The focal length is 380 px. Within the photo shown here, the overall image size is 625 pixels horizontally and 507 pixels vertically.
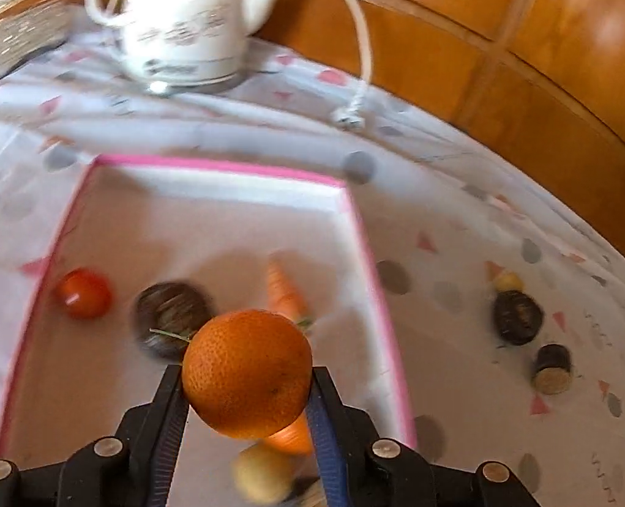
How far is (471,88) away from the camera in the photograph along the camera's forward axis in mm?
432

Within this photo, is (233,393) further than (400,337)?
No

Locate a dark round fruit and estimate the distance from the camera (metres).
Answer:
(518, 317), 0.275 metres

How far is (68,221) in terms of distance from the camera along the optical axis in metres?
0.191

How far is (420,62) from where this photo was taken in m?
0.431

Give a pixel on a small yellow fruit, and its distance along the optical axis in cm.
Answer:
[508,282], 30.7 cm

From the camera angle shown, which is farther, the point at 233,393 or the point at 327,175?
the point at 327,175

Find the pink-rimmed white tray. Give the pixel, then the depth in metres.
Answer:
[218, 169], 0.260 metres

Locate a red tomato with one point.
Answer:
[84,293]

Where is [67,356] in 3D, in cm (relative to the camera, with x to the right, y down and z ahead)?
(-12.7, 5.4, 16.2)

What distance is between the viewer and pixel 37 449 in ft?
0.411

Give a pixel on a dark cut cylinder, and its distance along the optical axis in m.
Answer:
(553, 368), 0.246 m

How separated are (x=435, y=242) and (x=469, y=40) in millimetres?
283

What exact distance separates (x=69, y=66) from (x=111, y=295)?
0.391m

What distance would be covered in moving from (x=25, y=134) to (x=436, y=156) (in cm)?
44.3

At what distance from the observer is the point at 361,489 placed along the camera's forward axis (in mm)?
63

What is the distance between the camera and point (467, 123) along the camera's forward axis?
1.525 ft

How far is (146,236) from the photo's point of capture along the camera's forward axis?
23.0cm

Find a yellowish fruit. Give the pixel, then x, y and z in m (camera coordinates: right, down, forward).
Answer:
(264,473), at (-0.018, 0.094, 0.140)

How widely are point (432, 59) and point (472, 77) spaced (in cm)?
5.7

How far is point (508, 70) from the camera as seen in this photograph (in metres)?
0.398

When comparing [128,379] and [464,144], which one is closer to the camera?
[128,379]

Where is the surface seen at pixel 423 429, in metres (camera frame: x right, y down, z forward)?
(0.071, 0.104, 0.205)
